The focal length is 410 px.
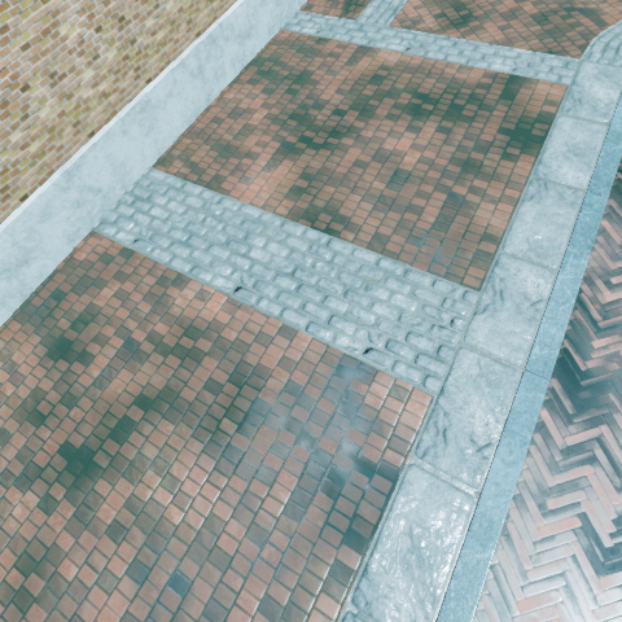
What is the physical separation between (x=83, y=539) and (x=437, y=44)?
8.09 m

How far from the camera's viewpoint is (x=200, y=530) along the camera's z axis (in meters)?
3.93

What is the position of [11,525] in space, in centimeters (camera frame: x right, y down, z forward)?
(-289, 205, 421)

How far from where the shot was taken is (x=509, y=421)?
12.7 feet

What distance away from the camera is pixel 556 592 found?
344 cm

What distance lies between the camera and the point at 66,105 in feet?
16.0

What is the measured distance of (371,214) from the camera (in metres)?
5.19

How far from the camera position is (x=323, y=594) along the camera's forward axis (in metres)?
3.58

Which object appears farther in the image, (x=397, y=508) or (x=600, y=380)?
(x=600, y=380)

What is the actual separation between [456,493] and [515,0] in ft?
25.9

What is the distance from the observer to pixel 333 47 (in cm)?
687

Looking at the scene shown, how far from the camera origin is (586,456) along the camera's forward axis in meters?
3.81

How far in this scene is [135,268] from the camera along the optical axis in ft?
17.6

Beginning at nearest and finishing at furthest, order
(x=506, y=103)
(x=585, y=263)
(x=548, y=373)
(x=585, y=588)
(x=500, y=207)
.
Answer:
(x=585, y=588) → (x=548, y=373) → (x=585, y=263) → (x=500, y=207) → (x=506, y=103)

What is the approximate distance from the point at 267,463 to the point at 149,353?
186 cm

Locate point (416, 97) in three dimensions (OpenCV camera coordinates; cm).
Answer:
(160, -323, 603)

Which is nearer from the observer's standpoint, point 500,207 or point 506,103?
point 500,207

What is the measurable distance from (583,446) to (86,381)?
16.8 feet

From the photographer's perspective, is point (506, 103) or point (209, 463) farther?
point (506, 103)

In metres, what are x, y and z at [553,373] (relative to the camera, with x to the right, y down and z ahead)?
(2.43, 0.61, 4.15)

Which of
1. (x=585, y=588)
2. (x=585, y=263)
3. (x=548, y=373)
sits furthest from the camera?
(x=585, y=263)

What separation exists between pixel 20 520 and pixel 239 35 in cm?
715

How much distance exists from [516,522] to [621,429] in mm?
1326
